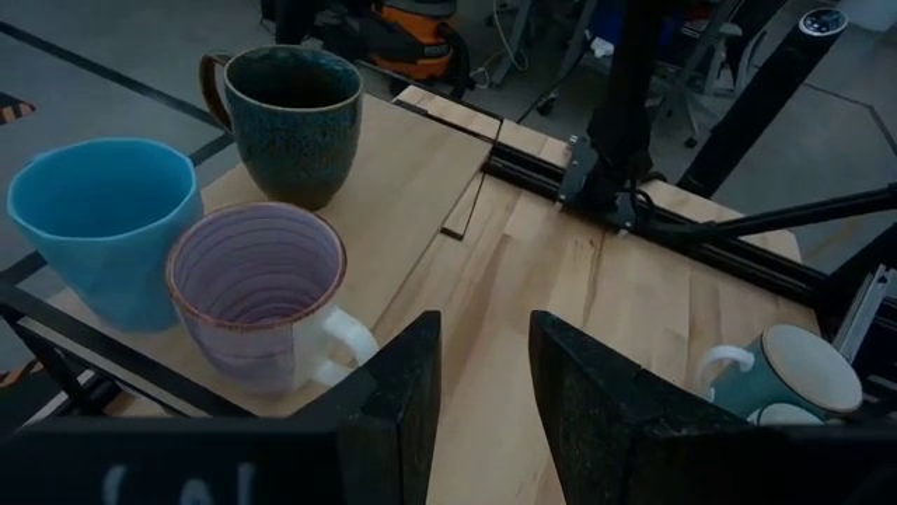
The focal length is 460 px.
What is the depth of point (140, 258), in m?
0.240
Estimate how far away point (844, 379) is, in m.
0.432
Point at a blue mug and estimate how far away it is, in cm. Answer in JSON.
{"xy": [104, 202], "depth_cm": 27.9}
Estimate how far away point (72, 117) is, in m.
1.849
